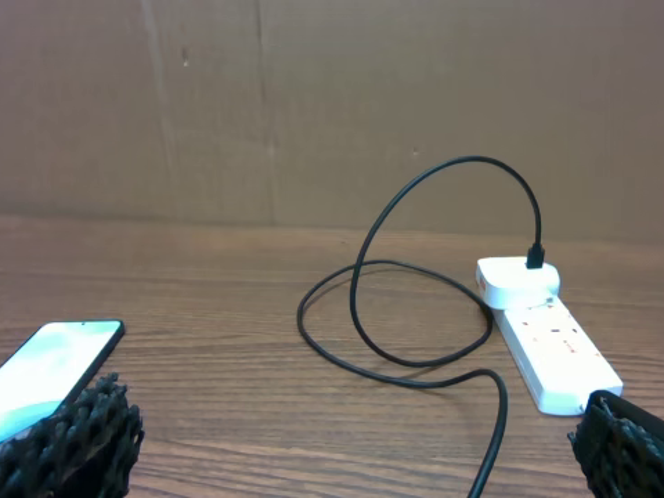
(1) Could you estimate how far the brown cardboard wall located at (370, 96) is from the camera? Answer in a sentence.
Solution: From where the picture was taken, the brown cardboard wall located at (370, 96) is about 55.2 centimetres away.
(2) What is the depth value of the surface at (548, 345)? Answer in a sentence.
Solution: From the viewpoint of this photo, the surface at (548, 345) is 34.5 centimetres away.
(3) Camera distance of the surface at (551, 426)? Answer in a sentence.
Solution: The camera sees the surface at (551, 426) at a depth of 30.8 centimetres.
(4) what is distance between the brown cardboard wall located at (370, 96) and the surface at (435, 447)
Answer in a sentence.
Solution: The segment joining the brown cardboard wall located at (370, 96) and the surface at (435, 447) has a length of 41.1 centimetres.
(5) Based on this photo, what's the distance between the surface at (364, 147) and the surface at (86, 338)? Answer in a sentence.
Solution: distance from the surface at (364, 147) to the surface at (86, 338) is roughly 37.5 centimetres
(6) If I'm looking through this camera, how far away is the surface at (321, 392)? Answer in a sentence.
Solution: The surface at (321, 392) is at a depth of 35.1 centimetres.
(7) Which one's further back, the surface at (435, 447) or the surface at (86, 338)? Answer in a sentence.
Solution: Looking at the surface at (435, 447) and the surface at (86, 338), the one further back is the surface at (86, 338).
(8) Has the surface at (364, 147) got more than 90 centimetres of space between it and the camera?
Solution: No
